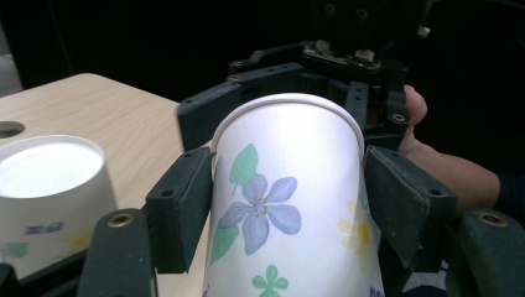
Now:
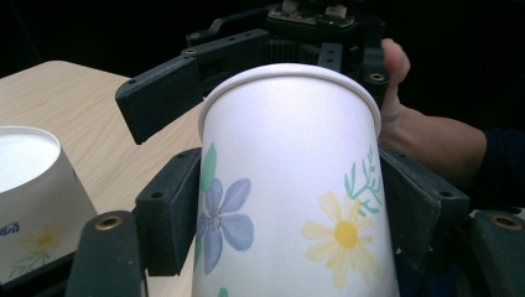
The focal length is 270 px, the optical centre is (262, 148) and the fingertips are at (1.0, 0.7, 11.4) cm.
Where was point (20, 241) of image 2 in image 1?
[60, 240]
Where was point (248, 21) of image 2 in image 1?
[284, 55]
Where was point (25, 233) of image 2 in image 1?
[66, 232]
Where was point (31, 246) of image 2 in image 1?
[68, 246]
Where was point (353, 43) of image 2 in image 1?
[377, 83]
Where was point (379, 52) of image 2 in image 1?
[402, 96]
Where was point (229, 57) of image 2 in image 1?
[267, 86]
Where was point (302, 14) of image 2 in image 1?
[334, 54]
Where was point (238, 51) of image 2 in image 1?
[275, 81]
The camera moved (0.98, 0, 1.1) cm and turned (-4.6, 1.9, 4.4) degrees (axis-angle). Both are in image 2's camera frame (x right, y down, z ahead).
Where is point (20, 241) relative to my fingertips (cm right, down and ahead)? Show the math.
Same point in image 1: (60, 240)
Lens distortion: small
Corrected for the turn = (60, 240) rotated by (4.6, -1.9, -4.4) degrees = (58, 234)
Disparity in x = 58 - 20 = 38 px
Pixels from centre = 58 - 262 = -204 px
Depth = (focal length * move right - pixels from centre * move ahead) / disparity = (270 * 0.98 - (-204) * 1.1) / 38 = (264.6 - (-224.4)) / 38 = 489 / 38 = 12.9 cm
Right of the camera = (x - centre x) * depth / focal length = (20 - 262) * 12.9 / 270 = -11.6 cm
Down from the camera = (y - centre y) * depth / focal length = (241 - 148) * 12.9 / 270 = 4.4 cm
From the fingertips = (right, down, depth) - fingertips = (-11.6, 4.4, 12.9) - (1.0, 0.7, 11.4) = (-12.6, 3.7, 1.5) cm
Between the fingers? no
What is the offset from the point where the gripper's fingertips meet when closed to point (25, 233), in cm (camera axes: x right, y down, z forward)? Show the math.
Same point in image 1: (66, 232)
Lens distortion: small
Corrected for the turn = (66, 232) rotated by (4.6, -1.9, -4.4) degrees = (63, 225)
Disparity in x = 63 - 25 = 38 px
Pixels from centre = 63 - 262 = -199 px
Depth = (focal length * move right - pixels from centre * move ahead) / disparity = (270 * 0.98 - (-199) * 1.1) / 38 = (264.6 - (-218.9)) / 38 = 483.5 / 38 = 12.7 cm
Right of the camera: about -11.3 cm
Down from the camera: about 4.0 cm
From the fingertips = (right, down, depth) - fingertips = (-11.3, 4.0, 12.7) - (1.0, 0.7, 11.4) = (-12.3, 3.3, 1.3) cm
Between the fingers? no
